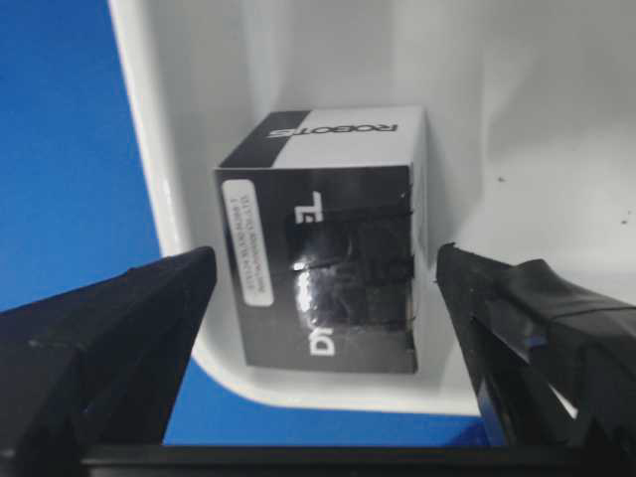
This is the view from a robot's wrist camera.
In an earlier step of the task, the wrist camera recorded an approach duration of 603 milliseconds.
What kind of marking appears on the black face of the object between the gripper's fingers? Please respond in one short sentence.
The black face bears large white lettering and a small white label with printed text.
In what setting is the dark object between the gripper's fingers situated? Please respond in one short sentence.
It rests inside a white, tray-like container on a blue surface.
Please tell me the depth of the spot at <80, 165> as seen from the camera. (in cm)
approx. 22.0 centimeters
does the spot at <90, 172> exceed 9.1 centimeters in distance from the camera
yes
From where this photo was taken, how far away is the box near <323, 268>? (in cm)
approx. 15.4 centimeters
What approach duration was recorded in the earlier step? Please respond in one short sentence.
The recorded approach duration was 603 milliseconds.
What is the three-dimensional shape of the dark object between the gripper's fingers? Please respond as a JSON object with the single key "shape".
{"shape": "cuboid"}
